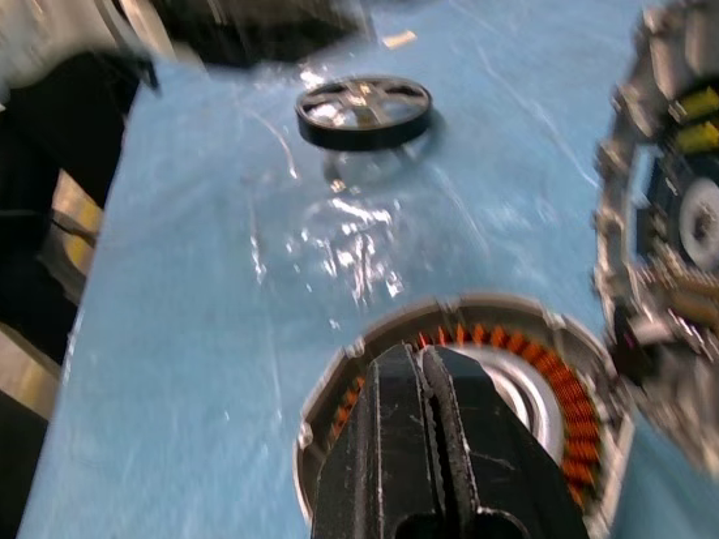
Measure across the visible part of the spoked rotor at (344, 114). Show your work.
Actual size ≈ 8.2 cm
Edges: (297, 117), (431, 110)
Apparent size = √((431 - 297)² + (117 - 110)²) = 134 px
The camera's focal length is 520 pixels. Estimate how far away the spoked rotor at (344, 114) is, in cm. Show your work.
Depth = focal length × actual size / apparent size = 520 × 8.2 / 134 = 31.8 cm
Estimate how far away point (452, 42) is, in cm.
38.3
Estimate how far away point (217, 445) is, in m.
0.21
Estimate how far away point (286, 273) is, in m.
0.27
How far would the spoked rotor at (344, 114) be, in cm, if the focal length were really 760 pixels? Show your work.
Depth = focal length × actual size / apparent size = 760 × 8.2 / 134 = 46.5 cm
